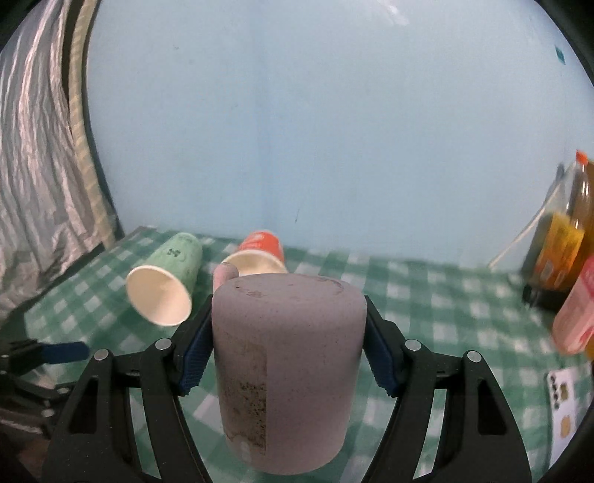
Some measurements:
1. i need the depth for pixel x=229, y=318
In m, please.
0.081 m.
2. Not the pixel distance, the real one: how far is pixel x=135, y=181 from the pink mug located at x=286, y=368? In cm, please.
57.2 cm.
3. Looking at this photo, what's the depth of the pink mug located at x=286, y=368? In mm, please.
70 mm.
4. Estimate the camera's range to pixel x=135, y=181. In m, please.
0.459 m.
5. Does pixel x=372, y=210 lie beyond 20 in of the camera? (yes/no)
No.
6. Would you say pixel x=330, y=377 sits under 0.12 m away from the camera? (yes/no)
Yes.
